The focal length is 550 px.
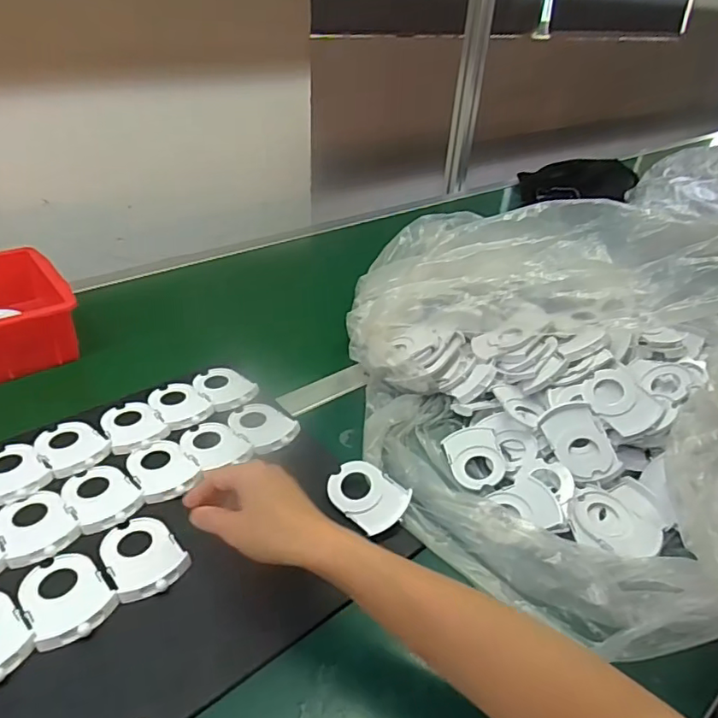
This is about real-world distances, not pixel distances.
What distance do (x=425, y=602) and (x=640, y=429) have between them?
324mm

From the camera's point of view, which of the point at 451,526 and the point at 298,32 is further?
the point at 298,32

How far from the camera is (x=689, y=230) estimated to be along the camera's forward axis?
2.211ft

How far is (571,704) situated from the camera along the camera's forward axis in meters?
0.310

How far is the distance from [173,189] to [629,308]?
100.7 cm

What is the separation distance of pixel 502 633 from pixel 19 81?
118.4cm

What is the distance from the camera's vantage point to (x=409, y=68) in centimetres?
197.2

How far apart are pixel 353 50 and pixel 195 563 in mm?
2016

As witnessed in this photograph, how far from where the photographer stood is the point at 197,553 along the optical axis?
472 millimetres

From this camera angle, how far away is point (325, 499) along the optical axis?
524 millimetres

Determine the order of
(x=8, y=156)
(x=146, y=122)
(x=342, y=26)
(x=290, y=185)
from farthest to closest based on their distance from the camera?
(x=342, y=26)
(x=290, y=185)
(x=146, y=122)
(x=8, y=156)

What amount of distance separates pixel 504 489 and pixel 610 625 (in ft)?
0.494

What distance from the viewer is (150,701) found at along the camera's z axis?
385 mm

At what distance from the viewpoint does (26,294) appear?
2.671 feet

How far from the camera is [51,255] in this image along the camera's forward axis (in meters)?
1.160

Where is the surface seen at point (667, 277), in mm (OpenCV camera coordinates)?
(365, -96, 655)

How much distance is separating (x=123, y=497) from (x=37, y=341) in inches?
10.79

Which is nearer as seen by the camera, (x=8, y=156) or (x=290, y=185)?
(x=8, y=156)

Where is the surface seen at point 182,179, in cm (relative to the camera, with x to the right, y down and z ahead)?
(-40.2, -41.0, 126.2)

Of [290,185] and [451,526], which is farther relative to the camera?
[290,185]

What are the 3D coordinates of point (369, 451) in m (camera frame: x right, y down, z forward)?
(0.011, 0.095, 0.570)

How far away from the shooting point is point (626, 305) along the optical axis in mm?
678

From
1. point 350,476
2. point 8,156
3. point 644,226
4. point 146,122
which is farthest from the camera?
point 146,122
